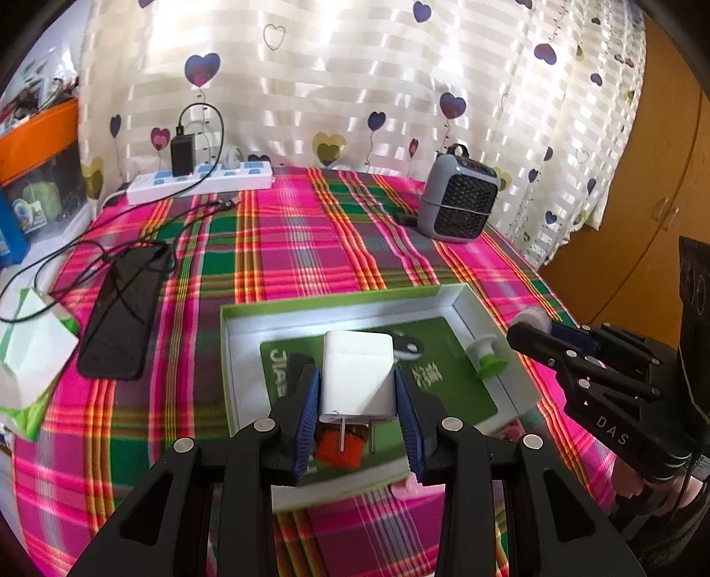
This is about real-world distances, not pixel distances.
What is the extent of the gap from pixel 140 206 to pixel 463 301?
47.1 centimetres

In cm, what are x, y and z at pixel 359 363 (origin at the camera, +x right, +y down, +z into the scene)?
(0.2, 2.6, 11.4)

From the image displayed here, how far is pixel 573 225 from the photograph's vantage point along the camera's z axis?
2.390 feet

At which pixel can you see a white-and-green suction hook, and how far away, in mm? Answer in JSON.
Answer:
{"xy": [488, 360], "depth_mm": 217}

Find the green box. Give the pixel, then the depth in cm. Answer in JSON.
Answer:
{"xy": [337, 304], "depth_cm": 22.6}

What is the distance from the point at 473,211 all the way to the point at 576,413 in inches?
12.90

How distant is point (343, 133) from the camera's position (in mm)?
463

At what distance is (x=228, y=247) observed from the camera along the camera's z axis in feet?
0.924

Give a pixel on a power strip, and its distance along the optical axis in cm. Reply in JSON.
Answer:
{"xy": [237, 178], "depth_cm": 36.8}

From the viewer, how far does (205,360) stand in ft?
0.616

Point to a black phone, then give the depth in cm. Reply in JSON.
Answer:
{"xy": [122, 309], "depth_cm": 18.5}

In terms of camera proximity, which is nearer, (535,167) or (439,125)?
(439,125)

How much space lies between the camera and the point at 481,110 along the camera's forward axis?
1.463 feet

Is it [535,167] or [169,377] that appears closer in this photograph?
[169,377]

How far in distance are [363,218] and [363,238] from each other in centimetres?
5.6

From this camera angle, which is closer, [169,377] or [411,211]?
[169,377]

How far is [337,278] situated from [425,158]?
0.448 metres

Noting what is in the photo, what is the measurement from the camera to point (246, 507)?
4.4 cm

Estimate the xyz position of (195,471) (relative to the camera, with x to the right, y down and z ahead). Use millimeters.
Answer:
(-43, 46, 54)

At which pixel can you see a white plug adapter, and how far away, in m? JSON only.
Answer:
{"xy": [357, 377], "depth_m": 0.110}

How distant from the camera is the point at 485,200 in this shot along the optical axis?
348mm

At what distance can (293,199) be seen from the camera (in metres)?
0.390
